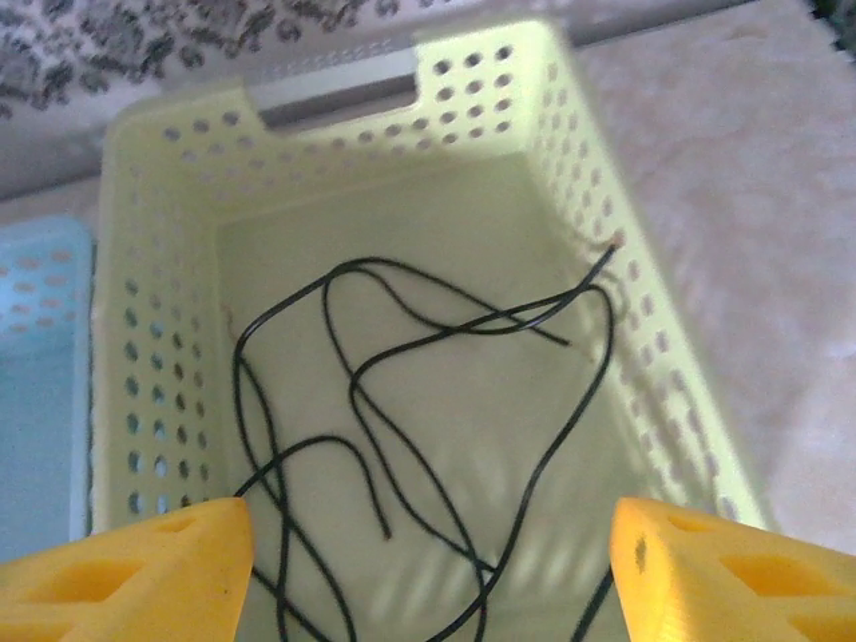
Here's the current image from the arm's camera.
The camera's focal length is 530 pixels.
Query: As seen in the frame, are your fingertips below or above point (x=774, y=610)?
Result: Above.
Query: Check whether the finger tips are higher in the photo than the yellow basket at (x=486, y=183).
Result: No.
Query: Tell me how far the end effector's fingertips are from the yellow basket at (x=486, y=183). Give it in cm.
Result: Approximately 23.8 cm.
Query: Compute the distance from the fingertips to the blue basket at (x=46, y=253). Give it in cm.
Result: Approximately 22.3 cm.
